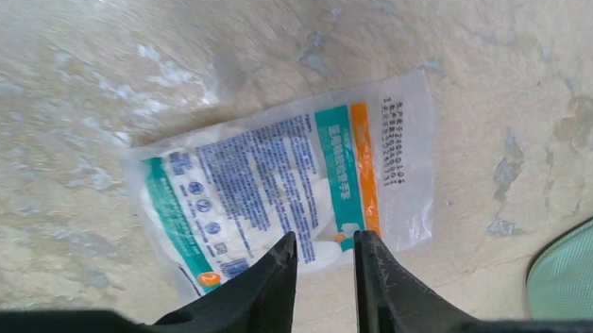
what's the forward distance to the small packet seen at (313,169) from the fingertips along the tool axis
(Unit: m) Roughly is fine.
0.04 m
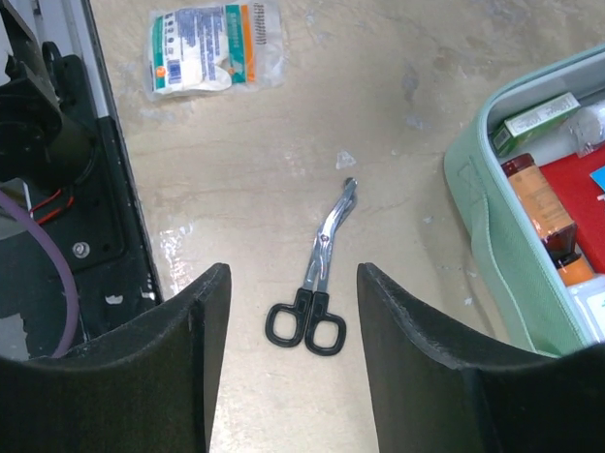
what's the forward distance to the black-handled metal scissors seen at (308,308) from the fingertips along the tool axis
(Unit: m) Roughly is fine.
0.08 m
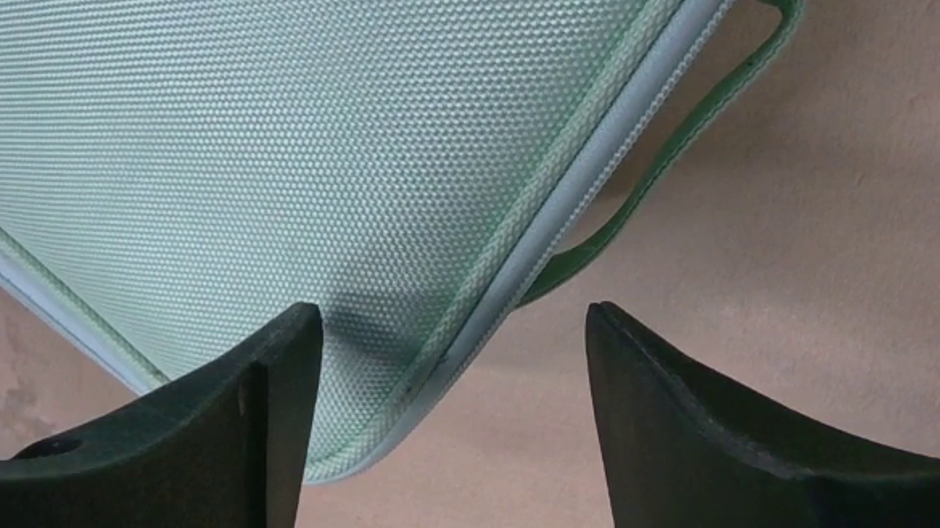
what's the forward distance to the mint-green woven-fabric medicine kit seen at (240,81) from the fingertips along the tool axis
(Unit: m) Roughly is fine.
0.03 m
